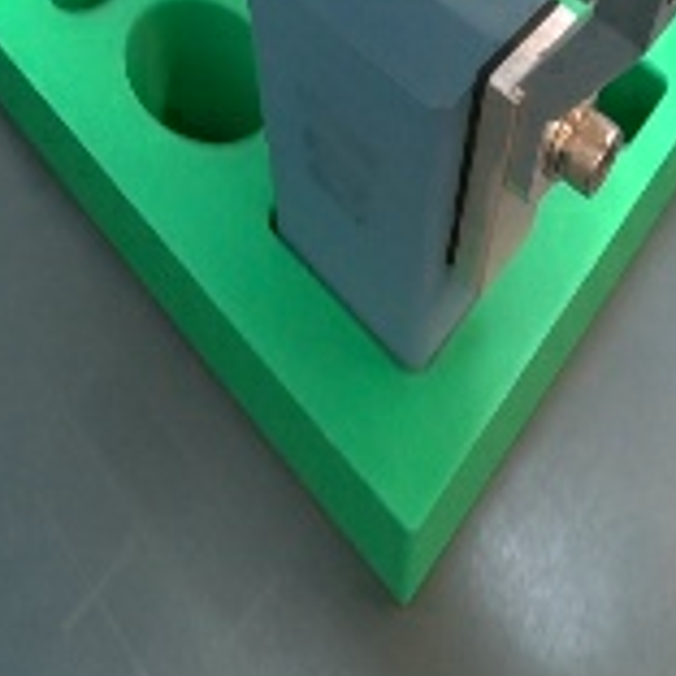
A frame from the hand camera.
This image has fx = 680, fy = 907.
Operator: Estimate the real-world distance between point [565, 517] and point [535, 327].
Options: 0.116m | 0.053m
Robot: 0.053m
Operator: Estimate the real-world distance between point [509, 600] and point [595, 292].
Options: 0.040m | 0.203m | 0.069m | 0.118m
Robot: 0.069m
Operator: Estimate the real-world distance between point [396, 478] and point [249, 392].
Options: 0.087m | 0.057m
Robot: 0.057m
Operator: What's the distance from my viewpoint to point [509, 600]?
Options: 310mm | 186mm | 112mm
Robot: 186mm
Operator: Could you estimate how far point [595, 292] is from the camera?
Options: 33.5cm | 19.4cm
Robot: 19.4cm
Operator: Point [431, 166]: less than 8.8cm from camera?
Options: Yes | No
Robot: No
